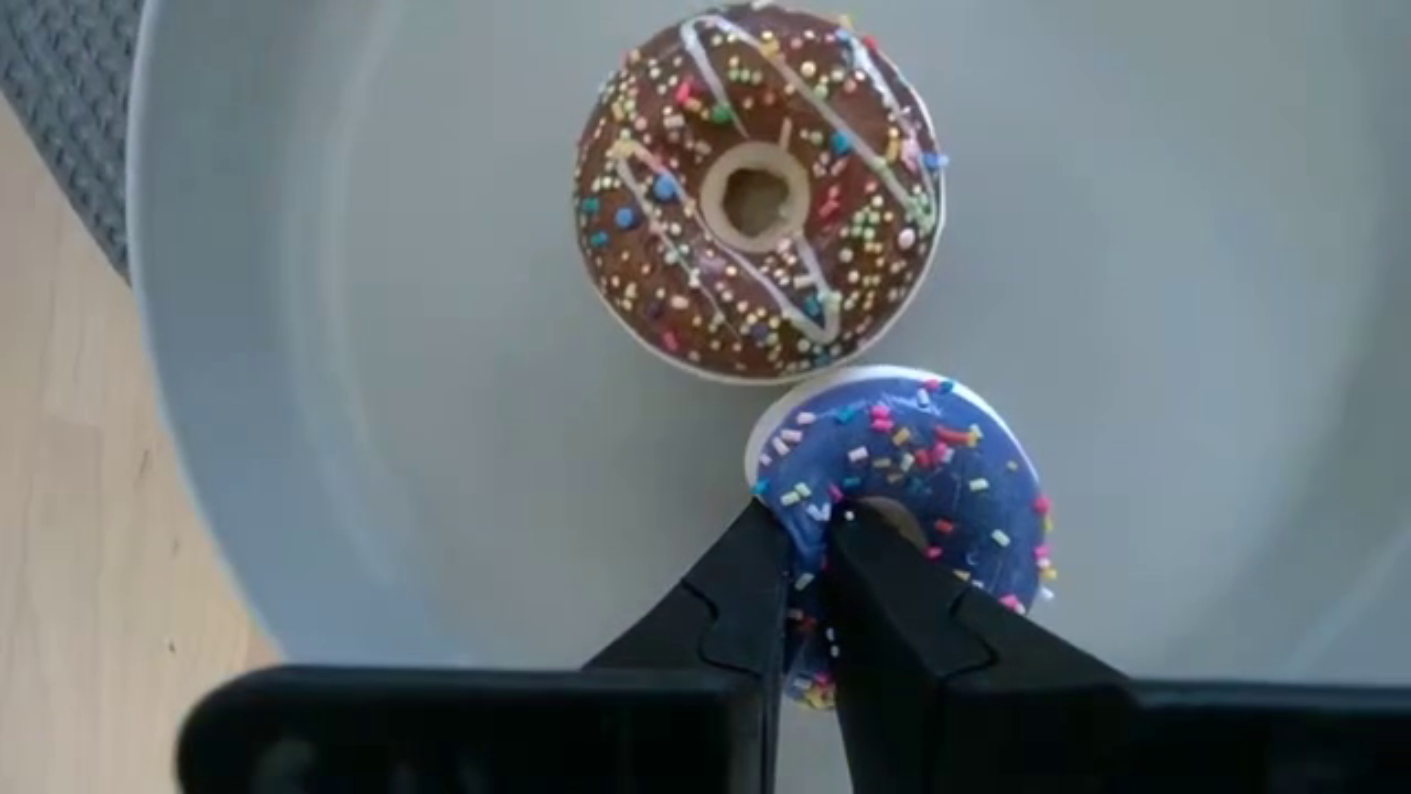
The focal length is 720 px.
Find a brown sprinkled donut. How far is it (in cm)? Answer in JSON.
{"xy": [761, 168], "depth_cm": 8.9}
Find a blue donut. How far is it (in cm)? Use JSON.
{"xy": [885, 437], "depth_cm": 9.3}
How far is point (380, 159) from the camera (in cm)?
10.3
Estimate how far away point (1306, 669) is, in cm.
10.0
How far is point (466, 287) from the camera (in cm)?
10.6
